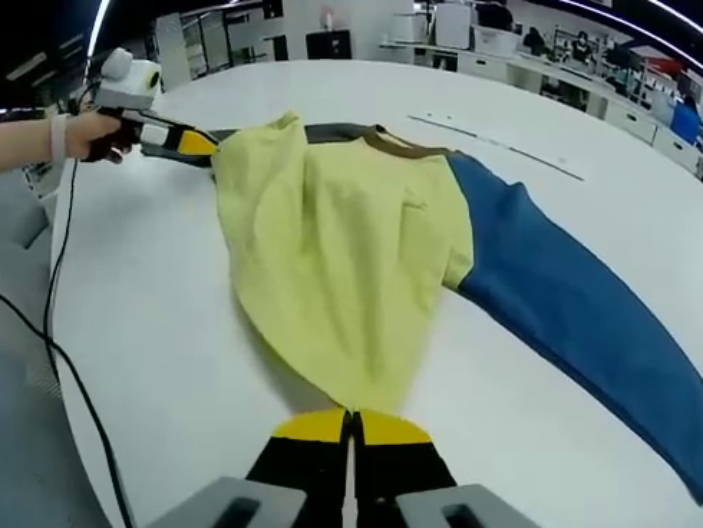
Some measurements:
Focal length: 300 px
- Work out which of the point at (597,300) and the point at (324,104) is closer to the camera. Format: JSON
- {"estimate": "point at (597,300)"}
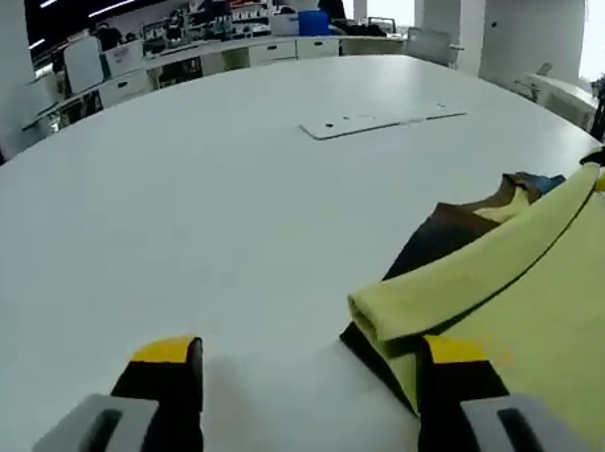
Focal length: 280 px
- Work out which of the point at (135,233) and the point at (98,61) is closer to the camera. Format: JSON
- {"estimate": "point at (135,233)"}
